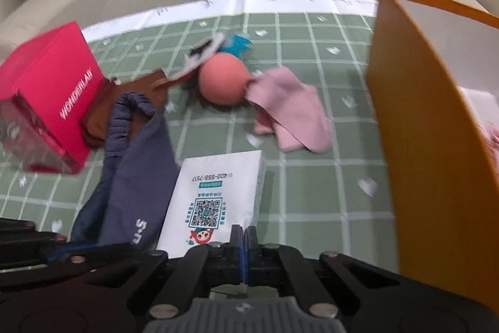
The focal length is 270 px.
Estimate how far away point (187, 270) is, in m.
0.077
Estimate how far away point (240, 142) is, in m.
0.246
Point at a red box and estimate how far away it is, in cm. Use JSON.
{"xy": [33, 104], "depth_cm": 17.7}
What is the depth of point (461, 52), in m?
0.216
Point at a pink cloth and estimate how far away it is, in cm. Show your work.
Location: (290, 110)
Edges: (277, 67), (297, 149)
Apparent span = √((297 − 277)² + (149 − 67)²) = 84 px
Real span ≈ 7.1 cm
Distance from the camera = focal length × real span ÷ apparent span = 270 × 7.1 ÷ 84 = 22.8 cm
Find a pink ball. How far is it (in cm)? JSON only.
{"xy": [223, 76], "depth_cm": 24.2}
